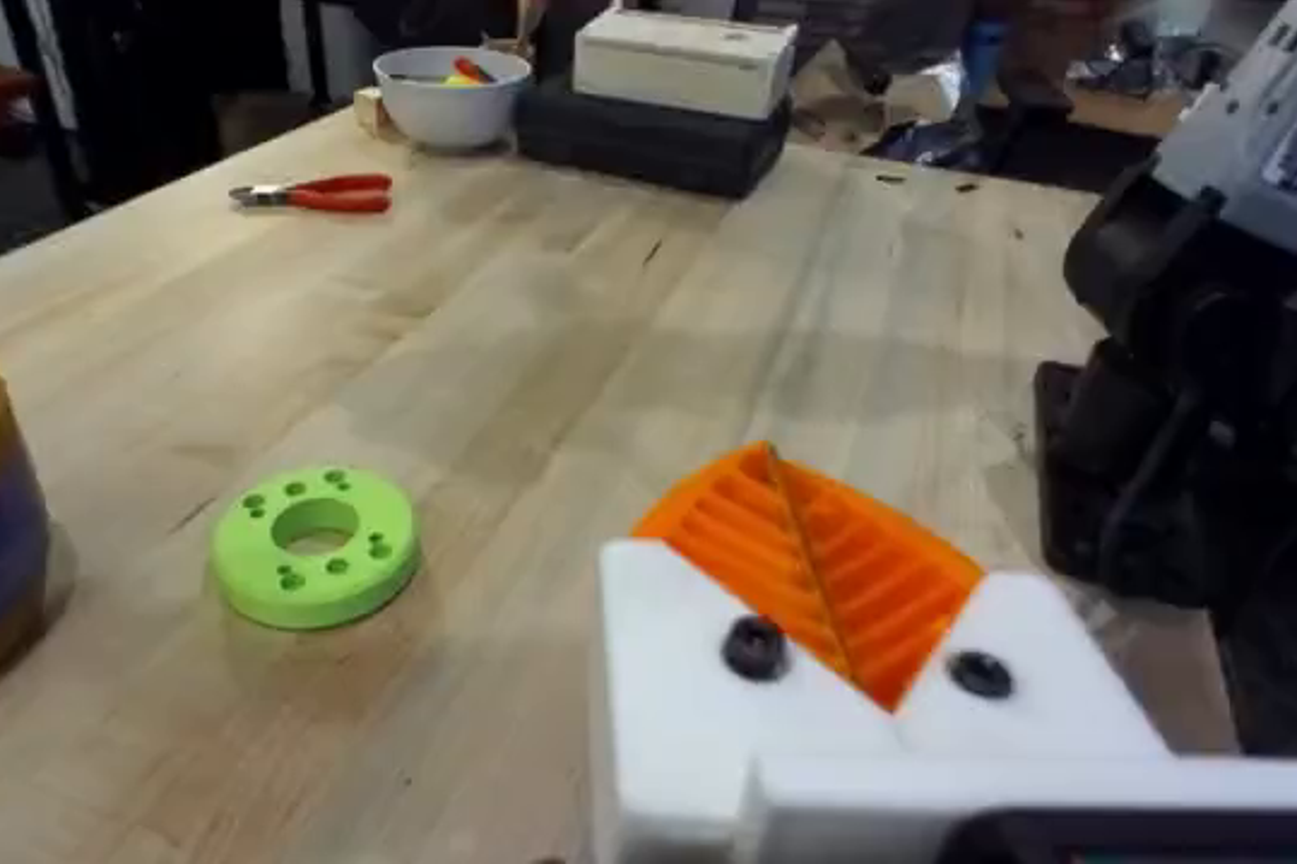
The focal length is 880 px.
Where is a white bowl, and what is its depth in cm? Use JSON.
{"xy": [455, 116], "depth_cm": 80.8}
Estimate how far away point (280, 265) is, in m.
0.637
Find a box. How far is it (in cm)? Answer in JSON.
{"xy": [701, 66], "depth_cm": 76.9}
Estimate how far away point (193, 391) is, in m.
0.502
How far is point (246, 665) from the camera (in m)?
0.347
